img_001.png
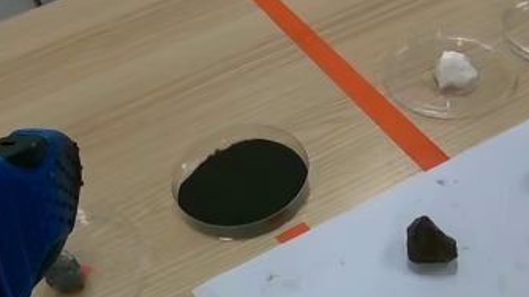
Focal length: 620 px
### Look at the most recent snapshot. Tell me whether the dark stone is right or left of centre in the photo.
Right.

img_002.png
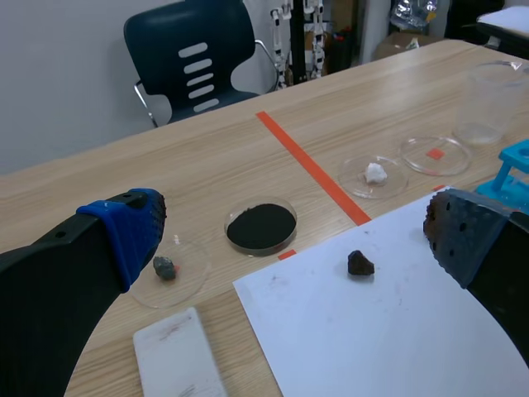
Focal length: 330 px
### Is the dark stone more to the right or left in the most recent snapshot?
Right.

